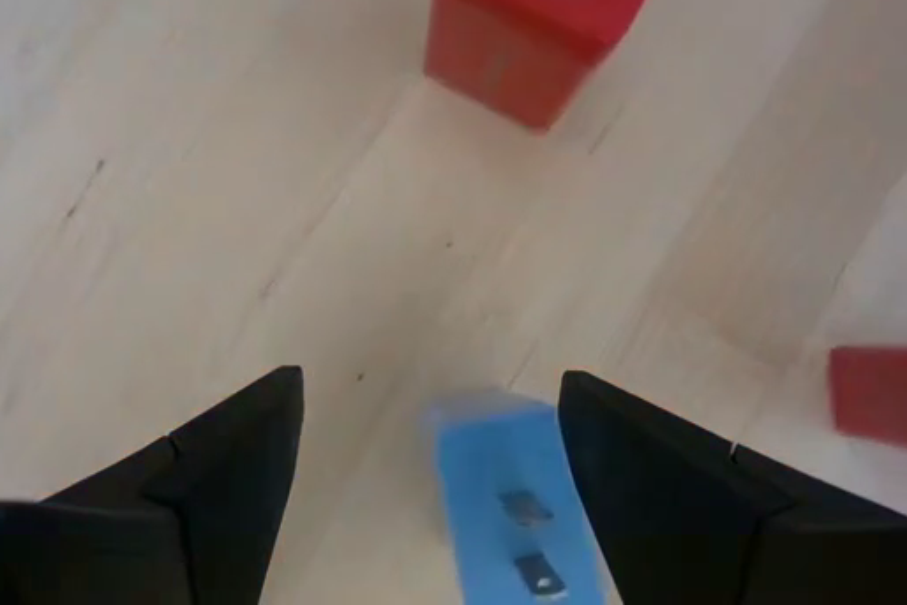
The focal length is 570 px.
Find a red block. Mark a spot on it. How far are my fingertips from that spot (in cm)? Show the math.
Where the fingertips would meet: pixel (428, 393), depth ~ 11.0 cm
Red block: pixel (883, 376), depth ~ 15.2 cm
Forward = object depth - fingertip depth = 15.2 - 11.0 = 4.2 cm
Right of the fingertips ~ 12.6 cm
Down from the fingertips ~ 0.3 cm
Total distance = sqrt(forward**2 + right**2 + down**2) = sqrt(4.2**2 + 12.6**2 + 0.3**2) = 13.3 cm
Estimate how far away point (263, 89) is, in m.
0.178
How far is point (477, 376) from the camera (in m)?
0.170
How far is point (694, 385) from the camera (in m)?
0.169
